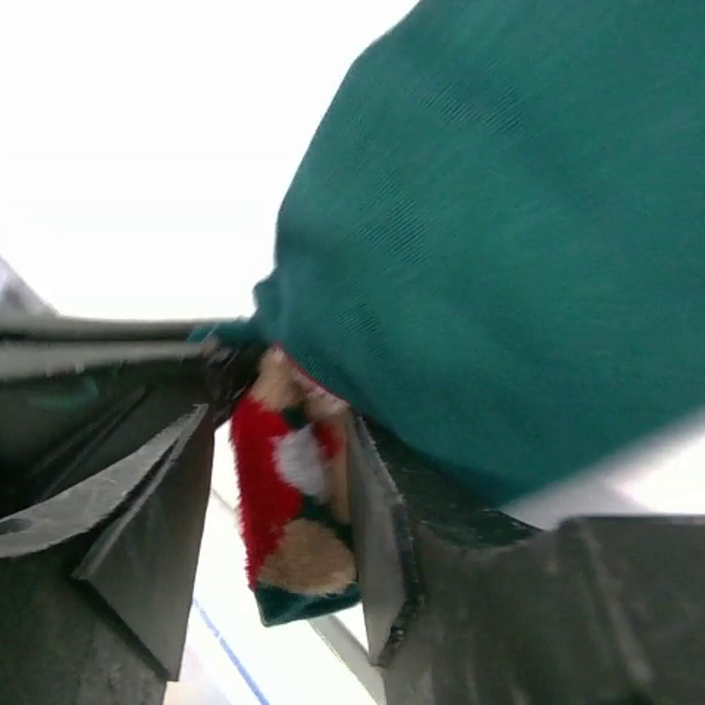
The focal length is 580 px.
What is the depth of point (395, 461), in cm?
10.4
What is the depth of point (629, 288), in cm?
8.5
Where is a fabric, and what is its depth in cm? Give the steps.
Location: (288, 425)
Edge pixels: (284, 354), (301, 619)
Apparent size = √((301 − 284)² + (619 − 354)²) = 266 px
True size ≈ 6.7 cm
Depth = focal length × true size / apparent size = 580 × 6.7 / 266 = 14.6 cm
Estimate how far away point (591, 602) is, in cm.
3.2
